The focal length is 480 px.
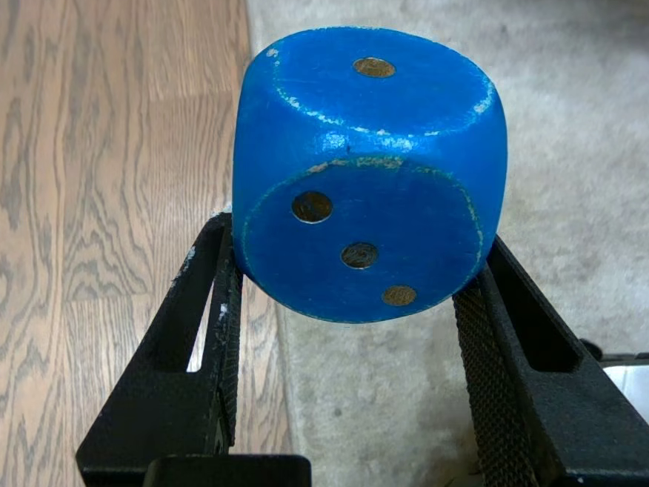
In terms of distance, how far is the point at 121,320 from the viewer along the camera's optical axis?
25.27 inches

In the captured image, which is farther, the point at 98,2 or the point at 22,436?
the point at 98,2

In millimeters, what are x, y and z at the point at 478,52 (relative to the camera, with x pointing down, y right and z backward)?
(-288, 231, -738)

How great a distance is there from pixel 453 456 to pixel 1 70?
2.802 feet

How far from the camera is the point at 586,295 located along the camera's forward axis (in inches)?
25.84

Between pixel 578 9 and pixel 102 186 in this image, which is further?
pixel 578 9

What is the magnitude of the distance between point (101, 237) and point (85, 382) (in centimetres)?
19.7

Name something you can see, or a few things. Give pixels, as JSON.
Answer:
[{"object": "blue die", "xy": [370, 172]}]

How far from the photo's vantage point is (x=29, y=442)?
609 millimetres

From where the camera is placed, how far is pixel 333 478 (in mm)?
594

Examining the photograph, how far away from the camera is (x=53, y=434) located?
611 mm

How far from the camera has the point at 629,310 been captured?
0.652 meters

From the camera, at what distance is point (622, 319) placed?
2.131ft

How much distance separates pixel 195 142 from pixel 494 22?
490 millimetres

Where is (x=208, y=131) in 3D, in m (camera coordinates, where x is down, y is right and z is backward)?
(-0.165, -0.173, -0.708)

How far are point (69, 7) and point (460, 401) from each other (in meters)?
0.826

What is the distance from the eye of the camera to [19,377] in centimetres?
62.6
